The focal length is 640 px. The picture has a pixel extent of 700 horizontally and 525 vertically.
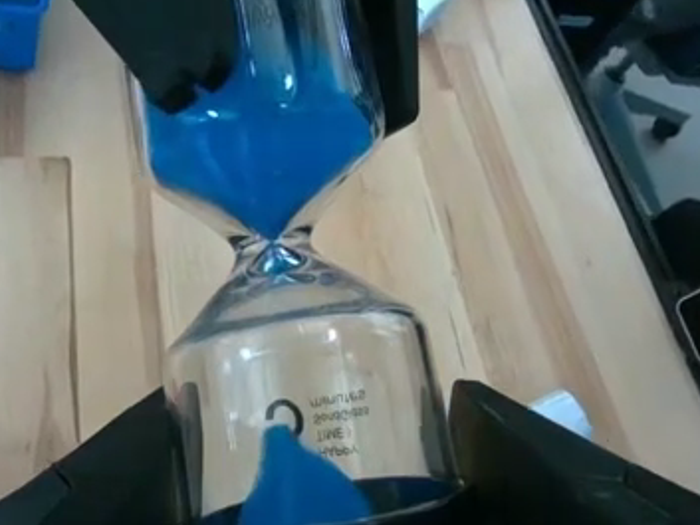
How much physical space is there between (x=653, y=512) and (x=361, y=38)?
73 millimetres

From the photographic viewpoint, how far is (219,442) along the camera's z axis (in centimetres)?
7.9

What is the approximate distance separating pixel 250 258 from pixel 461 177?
36.1 centimetres

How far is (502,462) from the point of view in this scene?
8.6cm

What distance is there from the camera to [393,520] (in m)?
0.071

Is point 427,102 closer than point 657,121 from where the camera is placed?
Yes

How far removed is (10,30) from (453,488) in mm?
362

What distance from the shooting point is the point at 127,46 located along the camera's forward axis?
0.080m

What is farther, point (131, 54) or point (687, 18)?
point (687, 18)

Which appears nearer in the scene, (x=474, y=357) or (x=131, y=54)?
(x=131, y=54)

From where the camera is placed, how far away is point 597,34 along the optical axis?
0.785m

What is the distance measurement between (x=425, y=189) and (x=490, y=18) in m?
0.191

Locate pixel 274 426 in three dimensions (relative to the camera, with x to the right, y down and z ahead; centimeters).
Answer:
(-0.9, 2.0, 7.7)

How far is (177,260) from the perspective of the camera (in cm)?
34.4

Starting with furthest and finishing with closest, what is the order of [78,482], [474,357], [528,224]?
[528,224] > [474,357] > [78,482]

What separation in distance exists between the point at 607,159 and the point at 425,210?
163mm

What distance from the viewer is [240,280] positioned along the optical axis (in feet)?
0.305

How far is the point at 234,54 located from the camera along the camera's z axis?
8.2cm

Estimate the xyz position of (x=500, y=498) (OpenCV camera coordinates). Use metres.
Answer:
(0.020, 0.031, 0.087)

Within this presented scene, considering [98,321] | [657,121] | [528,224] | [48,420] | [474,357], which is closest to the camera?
[48,420]

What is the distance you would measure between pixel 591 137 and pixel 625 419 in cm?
21.4

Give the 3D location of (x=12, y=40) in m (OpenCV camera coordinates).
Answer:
(-0.191, -0.126, 0.346)

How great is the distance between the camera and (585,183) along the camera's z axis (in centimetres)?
47.5
